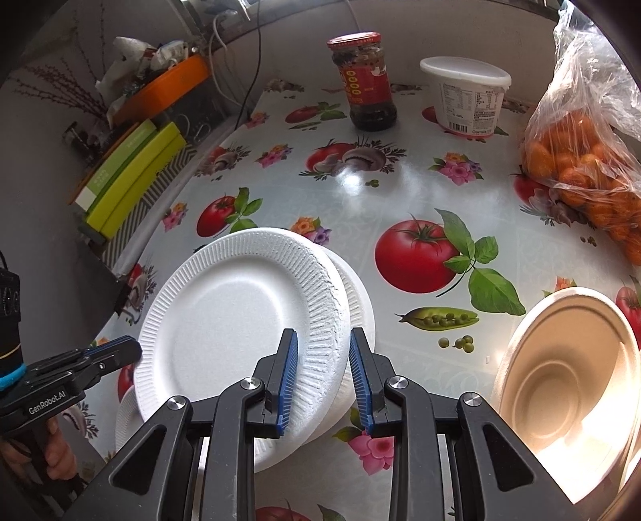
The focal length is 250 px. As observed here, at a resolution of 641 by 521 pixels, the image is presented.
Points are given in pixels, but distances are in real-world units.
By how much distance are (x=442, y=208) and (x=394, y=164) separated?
0.080 m

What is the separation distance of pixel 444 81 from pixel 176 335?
36.4 centimetres

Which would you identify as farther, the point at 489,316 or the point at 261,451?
the point at 489,316

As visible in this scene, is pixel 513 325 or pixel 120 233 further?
pixel 120 233

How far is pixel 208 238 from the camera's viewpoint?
281 millimetres

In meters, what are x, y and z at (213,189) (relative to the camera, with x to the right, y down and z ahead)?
(-0.164, -0.127, 0.338)

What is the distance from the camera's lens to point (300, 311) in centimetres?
14.0

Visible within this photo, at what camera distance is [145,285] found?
28.8 centimetres

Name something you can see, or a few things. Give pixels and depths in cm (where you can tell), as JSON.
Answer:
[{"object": "fruit-print tablecloth", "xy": [401, 192], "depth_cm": 22.1}, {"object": "beige paper bowl", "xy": [569, 373]}, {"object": "red-lidded sauce jar", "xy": [367, 80], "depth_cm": 22.4}]

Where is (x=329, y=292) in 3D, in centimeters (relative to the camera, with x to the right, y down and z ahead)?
(0.5, 1.1, 13.3)

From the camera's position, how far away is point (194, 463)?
0.053 m

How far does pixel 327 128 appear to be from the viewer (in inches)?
12.90

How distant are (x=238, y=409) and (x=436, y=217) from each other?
204 mm

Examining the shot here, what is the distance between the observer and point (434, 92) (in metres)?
0.220

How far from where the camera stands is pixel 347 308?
126mm

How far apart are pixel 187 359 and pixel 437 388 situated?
6.77 inches

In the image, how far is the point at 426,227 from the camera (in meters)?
0.194

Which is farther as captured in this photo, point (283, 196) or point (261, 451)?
point (283, 196)
